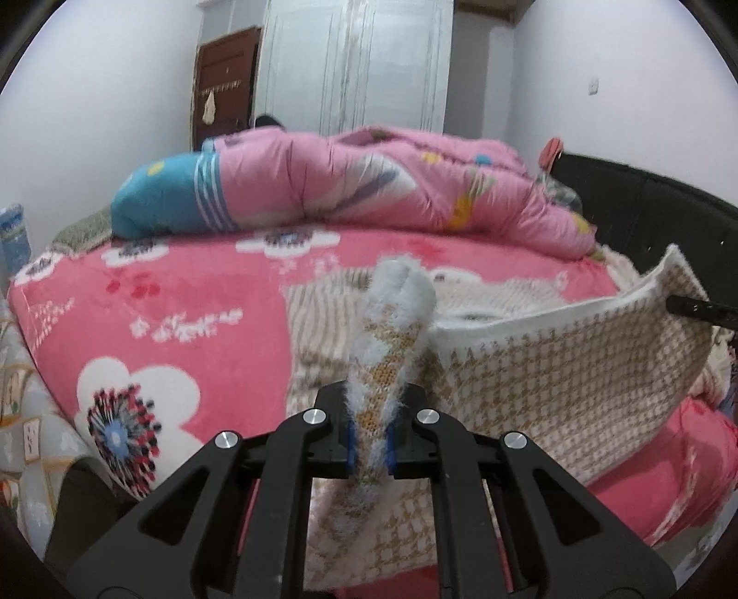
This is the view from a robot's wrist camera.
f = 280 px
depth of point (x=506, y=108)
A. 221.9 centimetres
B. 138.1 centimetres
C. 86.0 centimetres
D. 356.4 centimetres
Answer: A
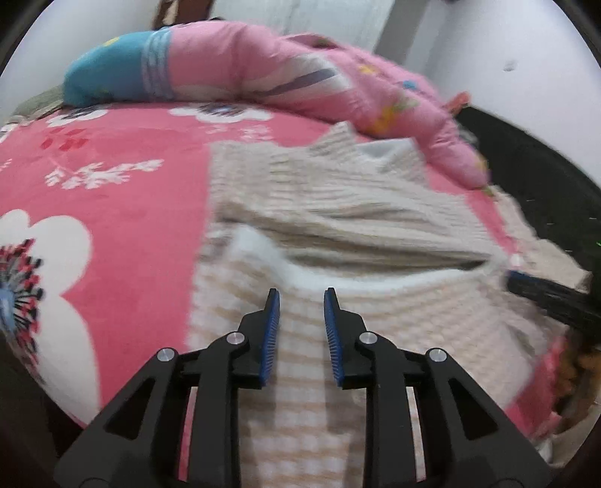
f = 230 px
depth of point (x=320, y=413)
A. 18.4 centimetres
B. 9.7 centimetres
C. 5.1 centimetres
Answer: B
